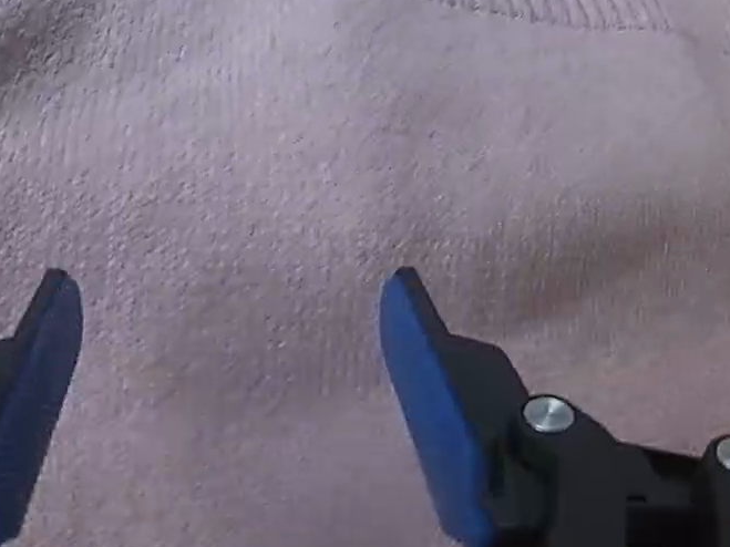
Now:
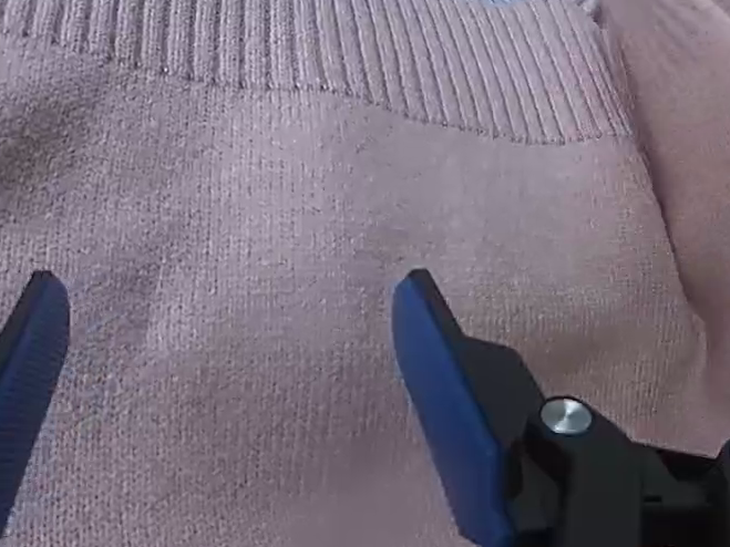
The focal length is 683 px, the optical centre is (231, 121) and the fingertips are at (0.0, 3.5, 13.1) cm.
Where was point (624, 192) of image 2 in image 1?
[677, 77]
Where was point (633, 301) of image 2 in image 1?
[698, 183]
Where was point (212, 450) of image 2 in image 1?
[224, 342]
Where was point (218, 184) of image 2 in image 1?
[229, 64]
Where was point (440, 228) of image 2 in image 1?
[476, 102]
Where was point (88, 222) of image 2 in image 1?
[87, 111]
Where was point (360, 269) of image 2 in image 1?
[386, 145]
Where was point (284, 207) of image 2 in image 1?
[299, 83]
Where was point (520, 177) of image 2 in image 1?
[562, 56]
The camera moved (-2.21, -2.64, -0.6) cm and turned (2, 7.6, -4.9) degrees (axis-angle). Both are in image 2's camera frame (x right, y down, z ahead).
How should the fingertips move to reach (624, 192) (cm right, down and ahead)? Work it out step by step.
In image 1: (677, 77)
Lens distortion: too large to triangulate
Depth by eye ≈ 24.8 cm
Right of the camera ≈ 16.3 cm
Down from the camera ≈ 2.9 cm
Offset = (right, down, depth) - fingertips = (16.3, 2.9, 24.8) - (0.0, 3.5, 13.1) = (16.3, -0.6, 11.7) cm
Would the fingertips close on that exact spot? no
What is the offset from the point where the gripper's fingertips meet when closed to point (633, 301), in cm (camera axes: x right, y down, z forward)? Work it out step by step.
In image 1: (698, 183)
Lens distortion: too large to triangulate
Depth by eye ≈ 22.1 cm
Right of the camera ≈ 15.3 cm
Down from the camera ≈ 6.9 cm
Offset = (right, down, depth) - fingertips = (15.3, 6.9, 22.1) - (0.0, 3.5, 13.1) = (15.3, 3.4, 9.0) cm
Would the fingertips close on that exact spot? no
